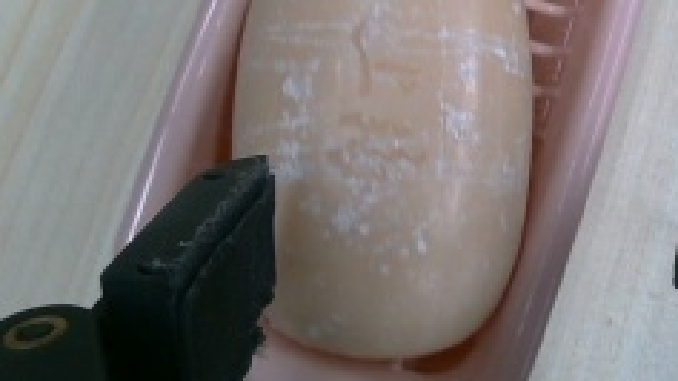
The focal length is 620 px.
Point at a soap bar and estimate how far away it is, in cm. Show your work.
Location: (384, 84)
Edge pixels: (233, 126), (530, 126)
Span in pixels = 530 - 233 = 297 px
True span ~ 5.6 cm
Distance from the camera = focal length * true span / span in pixels = 620 * 5.6 / 297 = 11.7 cm
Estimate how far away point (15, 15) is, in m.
0.159
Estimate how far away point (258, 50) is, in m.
0.115
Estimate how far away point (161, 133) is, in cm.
12.5
